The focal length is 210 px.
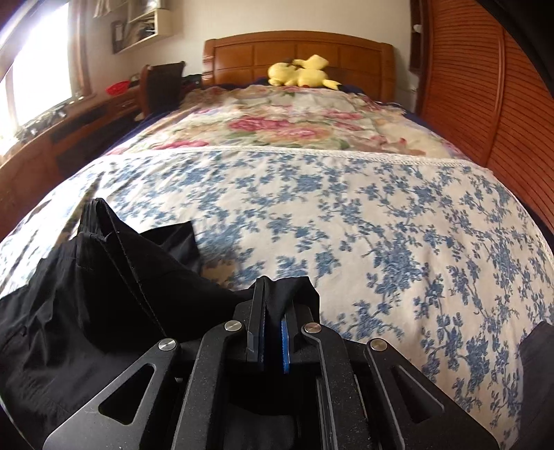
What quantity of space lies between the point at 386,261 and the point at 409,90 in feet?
5.760

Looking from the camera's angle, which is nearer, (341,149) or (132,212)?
(132,212)

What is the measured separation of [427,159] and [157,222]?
593 mm

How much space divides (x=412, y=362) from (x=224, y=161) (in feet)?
1.569

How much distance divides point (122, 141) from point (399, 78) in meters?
1.897

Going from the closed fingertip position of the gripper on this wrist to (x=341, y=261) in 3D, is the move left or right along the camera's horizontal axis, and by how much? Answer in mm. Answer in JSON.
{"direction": "right", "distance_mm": 83}

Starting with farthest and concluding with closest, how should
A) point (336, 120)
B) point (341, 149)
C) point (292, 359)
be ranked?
1. point (336, 120)
2. point (341, 149)
3. point (292, 359)

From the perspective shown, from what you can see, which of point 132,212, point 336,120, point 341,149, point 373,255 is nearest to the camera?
point 373,255

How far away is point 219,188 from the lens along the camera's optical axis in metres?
0.370

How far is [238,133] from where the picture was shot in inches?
24.32

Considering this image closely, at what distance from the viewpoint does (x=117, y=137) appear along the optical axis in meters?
1.121

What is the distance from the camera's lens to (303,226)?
0.944 feet

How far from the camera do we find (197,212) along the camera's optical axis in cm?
32.1

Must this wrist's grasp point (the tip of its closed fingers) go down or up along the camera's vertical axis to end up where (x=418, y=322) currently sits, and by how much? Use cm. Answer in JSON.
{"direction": "down", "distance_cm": 6.1}

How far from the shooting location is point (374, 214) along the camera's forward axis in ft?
0.978

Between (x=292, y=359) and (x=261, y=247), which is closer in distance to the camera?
(x=292, y=359)

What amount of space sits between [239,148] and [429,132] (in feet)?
1.992

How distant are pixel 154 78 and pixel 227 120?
62.8 centimetres

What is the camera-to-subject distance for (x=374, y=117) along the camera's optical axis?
2.596 ft

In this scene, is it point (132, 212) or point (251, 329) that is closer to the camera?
point (251, 329)

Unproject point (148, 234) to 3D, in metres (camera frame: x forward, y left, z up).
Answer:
(0.249, 0.162, -0.007)

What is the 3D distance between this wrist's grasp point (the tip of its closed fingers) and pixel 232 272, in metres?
0.118

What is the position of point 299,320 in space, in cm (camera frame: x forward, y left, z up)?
(8.4, -1.2, -3.9)

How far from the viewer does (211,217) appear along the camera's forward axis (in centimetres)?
31.0

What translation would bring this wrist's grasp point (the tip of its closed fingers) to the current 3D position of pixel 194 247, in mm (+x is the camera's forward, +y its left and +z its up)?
(106, 89, 16)

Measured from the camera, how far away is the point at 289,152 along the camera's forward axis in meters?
0.468

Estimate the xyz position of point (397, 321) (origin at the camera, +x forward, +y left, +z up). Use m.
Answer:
(0.173, -0.128, -0.093)
